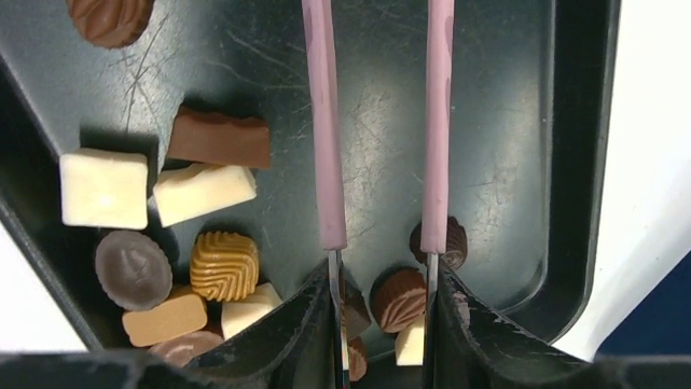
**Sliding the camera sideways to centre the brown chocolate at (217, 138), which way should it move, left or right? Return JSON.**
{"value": "left"}

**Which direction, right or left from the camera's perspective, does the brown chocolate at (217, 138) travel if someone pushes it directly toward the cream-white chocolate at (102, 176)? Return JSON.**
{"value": "left"}

